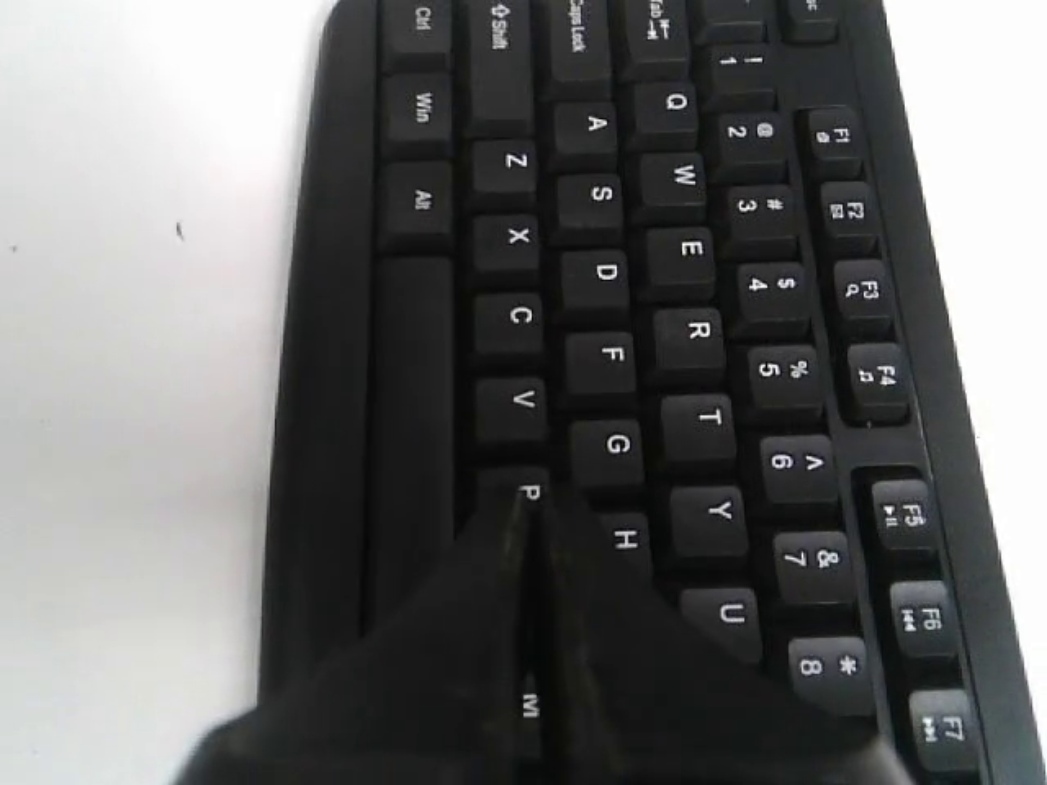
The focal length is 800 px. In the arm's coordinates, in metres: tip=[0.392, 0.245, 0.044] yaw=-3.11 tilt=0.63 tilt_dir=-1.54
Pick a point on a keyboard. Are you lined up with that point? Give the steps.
Keyboard: at (607, 350)
Spot straight below the gripper: (526, 586)
Gap right in the picture ≈ 0.017 m
Gap up in the picture ≈ 0.049 m
Picture right, in the arm's axes = (cos(yaw), sin(yaw)) = (cos(-3.11), sin(-3.11)) = (-1.000, -0.032)
Picture up, in the arm's axes = (-sin(yaw), cos(yaw)) = (0.032, -1.000)
Move = gap right · picture right + gap up · picture up = 0.017 · (-1.000, -0.032) + 0.049 · (0.032, -1.000) = (-0.015, -0.050) m
Target = tip + move = (0.392, 0.245) + (-0.015, -0.050) = (0.377, 0.195) m
Distance to move = √((-0.015)² + (-0.050)²) = 0.052 m
Lined up (within 0.02 m)? 0.052 ≥ 0.02, so no
